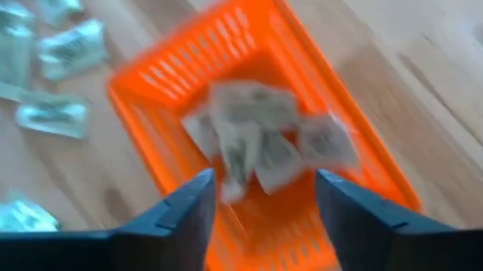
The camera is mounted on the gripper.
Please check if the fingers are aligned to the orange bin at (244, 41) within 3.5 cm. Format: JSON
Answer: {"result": false}
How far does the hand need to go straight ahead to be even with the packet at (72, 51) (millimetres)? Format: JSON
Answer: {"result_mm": 127}
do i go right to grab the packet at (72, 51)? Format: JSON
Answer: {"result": false}
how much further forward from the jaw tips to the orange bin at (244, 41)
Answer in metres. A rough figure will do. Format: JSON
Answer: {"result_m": 0.09}
